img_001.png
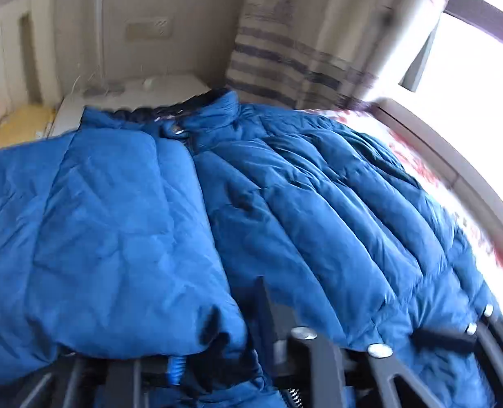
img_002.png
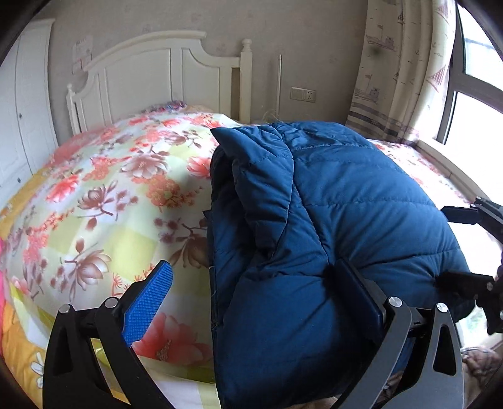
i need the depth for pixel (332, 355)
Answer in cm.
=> around 6.2 cm
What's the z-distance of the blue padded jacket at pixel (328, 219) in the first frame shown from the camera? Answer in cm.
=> around 17.0 cm
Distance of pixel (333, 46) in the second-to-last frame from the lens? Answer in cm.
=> around 50.0 cm
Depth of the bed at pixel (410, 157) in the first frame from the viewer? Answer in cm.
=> around 39.3 cm
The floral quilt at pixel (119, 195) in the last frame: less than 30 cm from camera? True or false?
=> true
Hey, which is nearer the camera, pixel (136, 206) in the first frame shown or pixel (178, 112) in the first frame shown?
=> pixel (136, 206) in the first frame shown
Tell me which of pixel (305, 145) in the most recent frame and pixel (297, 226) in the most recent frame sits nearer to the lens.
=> pixel (297, 226) in the most recent frame
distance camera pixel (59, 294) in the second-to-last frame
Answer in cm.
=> around 7.1 cm
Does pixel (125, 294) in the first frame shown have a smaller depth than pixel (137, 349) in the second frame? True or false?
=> true
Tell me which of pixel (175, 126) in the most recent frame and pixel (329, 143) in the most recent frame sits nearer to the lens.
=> pixel (329, 143) in the most recent frame
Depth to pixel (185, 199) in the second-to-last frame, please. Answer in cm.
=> around 14.0 cm
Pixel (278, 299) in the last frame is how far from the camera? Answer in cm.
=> around 9.0 cm
